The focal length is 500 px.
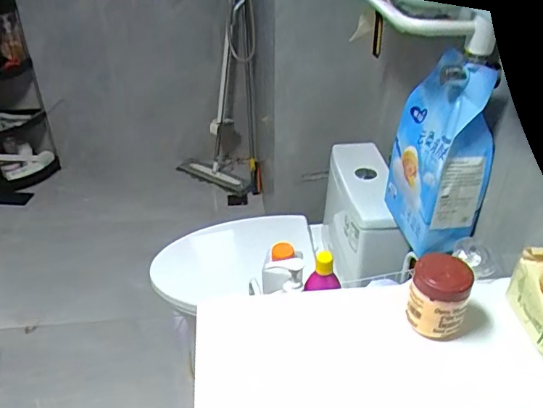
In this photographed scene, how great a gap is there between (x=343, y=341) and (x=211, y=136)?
6.124 ft

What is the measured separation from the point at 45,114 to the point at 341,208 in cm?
176.4

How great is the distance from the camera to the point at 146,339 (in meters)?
1.686

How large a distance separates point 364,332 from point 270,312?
0.432 feet

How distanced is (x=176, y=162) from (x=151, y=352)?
113.2 cm

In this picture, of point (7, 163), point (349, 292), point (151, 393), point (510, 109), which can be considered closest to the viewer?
point (349, 292)

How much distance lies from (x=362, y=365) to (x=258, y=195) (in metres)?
1.741

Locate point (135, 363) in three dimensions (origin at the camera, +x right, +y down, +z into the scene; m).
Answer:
(-0.445, 0.520, 1.623)

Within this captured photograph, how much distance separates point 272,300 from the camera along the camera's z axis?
697 millimetres

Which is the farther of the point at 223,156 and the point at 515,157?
the point at 223,156

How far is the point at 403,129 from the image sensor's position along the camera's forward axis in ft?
3.318

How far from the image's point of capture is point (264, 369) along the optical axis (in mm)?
637

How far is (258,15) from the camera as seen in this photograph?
1880 mm

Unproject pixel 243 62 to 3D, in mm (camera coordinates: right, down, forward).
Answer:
(-115, -592, 2076)

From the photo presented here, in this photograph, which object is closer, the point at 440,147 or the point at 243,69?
the point at 440,147

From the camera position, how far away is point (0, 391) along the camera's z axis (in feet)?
4.967

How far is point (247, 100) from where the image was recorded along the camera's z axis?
89.38 inches

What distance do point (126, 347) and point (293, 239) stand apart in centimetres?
67.0

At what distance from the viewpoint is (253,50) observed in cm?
199.3

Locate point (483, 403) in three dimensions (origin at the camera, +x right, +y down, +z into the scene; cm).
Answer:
(25.6, 24.0, 60.0)

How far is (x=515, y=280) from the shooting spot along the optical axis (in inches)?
25.85

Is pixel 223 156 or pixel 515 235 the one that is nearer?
pixel 515 235

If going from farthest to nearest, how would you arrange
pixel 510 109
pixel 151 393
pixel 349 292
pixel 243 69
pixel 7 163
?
pixel 7 163 → pixel 243 69 → pixel 151 393 → pixel 510 109 → pixel 349 292
